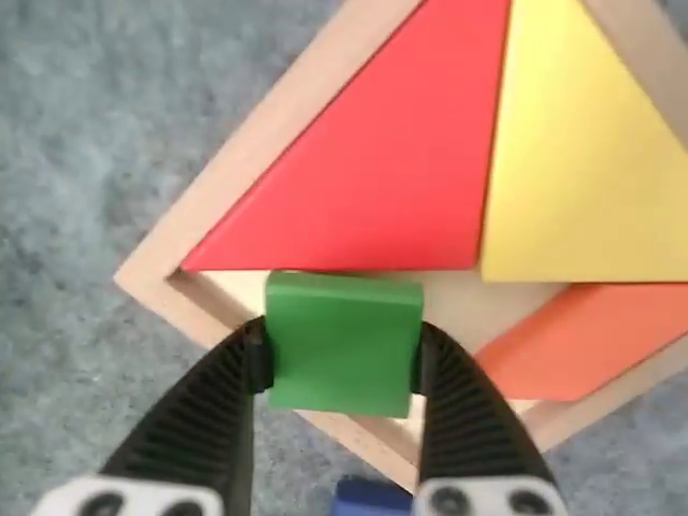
the large yellow triangle at pixel x=582, y=171 observed depth - 4.2 inches
the spot at pixel x=131, y=163 observed depth - 4.5 inches
the large red triangle at pixel x=376, y=162 observed depth - 4.2 inches
the square wooden tray at pixel x=160, y=248 observed depth - 4.6 inches
the spot at pixel x=349, y=101 observed depth - 3.9 inches
the spot at pixel x=631, y=28 observed depth - 3.7 inches
the spot at pixel x=245, y=38 vs the spot at pixel x=592, y=287 farther - the spot at pixel x=592, y=287
distance from camera to the spot at pixel x=223, y=246 - 4.7 inches
